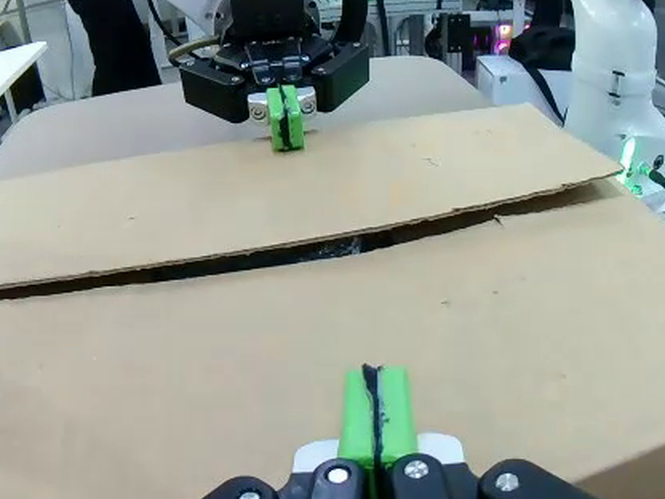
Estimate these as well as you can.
What is the distance between the camera and the surface at (373, 312)?
20.2 cm
Tell me the distance between the camera and the surface at (16, 359).
19.0 cm
how far away is the surface at (195, 331) from the camera in this shot
19.8 cm
Can you tell how far the surface at (496, 384) is from the camera?
17.0 cm
Range to the surface at (539, 333)?
18.7 cm
Work out how far the surface at (253, 346) is from the camera's viewpoint.
19.0 cm
